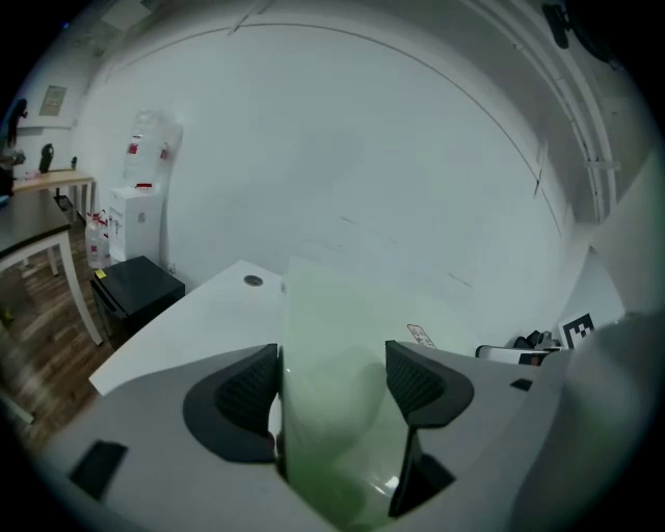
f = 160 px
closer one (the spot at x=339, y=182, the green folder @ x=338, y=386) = the green folder @ x=338, y=386
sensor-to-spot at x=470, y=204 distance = 26.8 in
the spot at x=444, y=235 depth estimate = 29.4 in
